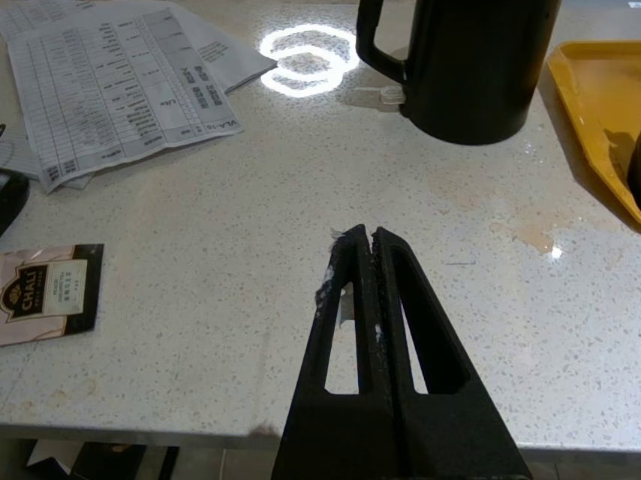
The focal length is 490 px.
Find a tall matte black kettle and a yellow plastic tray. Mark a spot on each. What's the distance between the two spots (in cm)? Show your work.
Tall matte black kettle: pixel (465, 74), depth ~ 45.2 cm
Yellow plastic tray: pixel (606, 73), depth ~ 57.4 cm
Gap in the image plane ~ 20.6 cm
Depth gap = 57.4 - 45.2 = 12.2 cm
Straight-line distance = sqrt(gap in the image plane**2 + depth gap**2) = sqrt(20.6**2 + 12.2**2) = 23.9 cm
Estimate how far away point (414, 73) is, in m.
0.48
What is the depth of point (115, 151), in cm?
48.4
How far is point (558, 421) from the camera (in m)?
0.34
